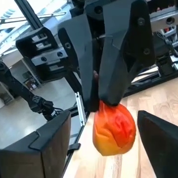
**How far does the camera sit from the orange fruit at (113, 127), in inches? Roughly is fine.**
3 inches from the camera.

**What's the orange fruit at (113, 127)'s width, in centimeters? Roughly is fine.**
Probably around 2 centimeters.

